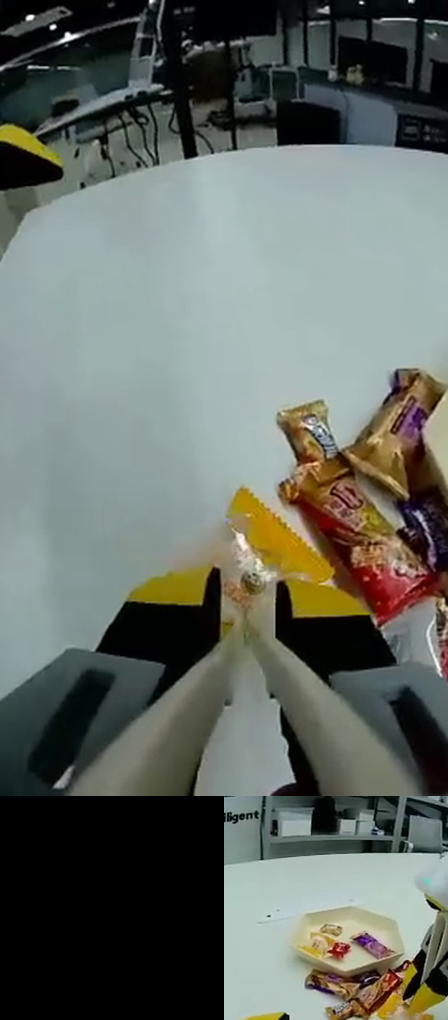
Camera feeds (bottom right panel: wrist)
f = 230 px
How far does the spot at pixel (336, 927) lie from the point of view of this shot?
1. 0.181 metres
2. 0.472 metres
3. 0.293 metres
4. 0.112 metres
2
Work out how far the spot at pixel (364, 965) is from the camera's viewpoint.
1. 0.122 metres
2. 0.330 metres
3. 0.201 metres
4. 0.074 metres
2
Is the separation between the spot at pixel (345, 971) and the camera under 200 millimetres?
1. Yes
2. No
2
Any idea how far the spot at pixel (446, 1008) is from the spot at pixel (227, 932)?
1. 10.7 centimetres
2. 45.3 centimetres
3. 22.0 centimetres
2
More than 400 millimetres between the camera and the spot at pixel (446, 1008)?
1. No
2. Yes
1
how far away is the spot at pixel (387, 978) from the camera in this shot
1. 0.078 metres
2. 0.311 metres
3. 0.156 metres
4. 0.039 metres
2
